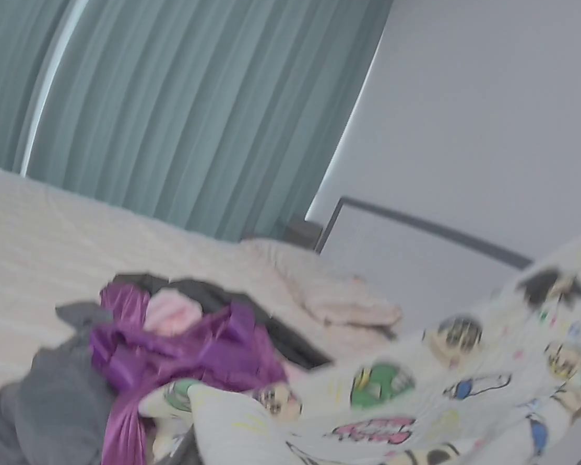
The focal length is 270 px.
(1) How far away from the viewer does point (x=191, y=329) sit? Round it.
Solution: 31 centimetres
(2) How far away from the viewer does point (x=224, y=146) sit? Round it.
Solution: 152 centimetres
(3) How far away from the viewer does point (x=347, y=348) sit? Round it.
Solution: 72 centimetres
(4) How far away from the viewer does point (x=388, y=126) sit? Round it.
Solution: 143 centimetres
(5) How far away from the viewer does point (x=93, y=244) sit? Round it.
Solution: 58 centimetres
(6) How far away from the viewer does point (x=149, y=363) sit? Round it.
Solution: 21 centimetres
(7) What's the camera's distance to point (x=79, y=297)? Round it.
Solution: 37 centimetres
